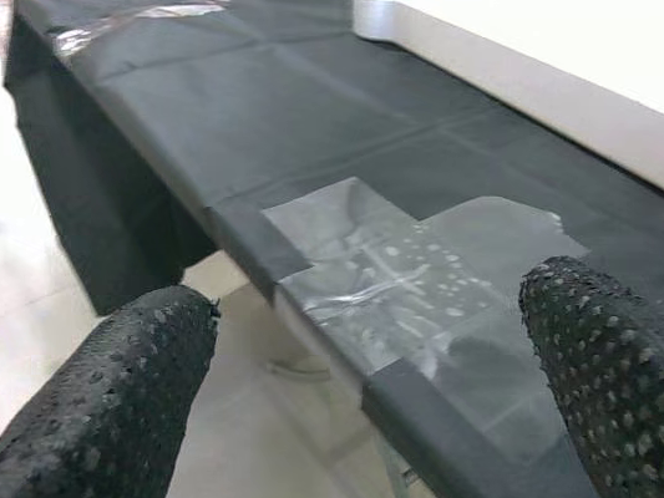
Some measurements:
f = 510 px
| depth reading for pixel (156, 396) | 0.074 metres |
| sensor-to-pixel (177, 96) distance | 0.302 metres |
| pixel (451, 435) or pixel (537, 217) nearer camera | pixel (451, 435) |
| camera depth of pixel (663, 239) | 0.204 metres |
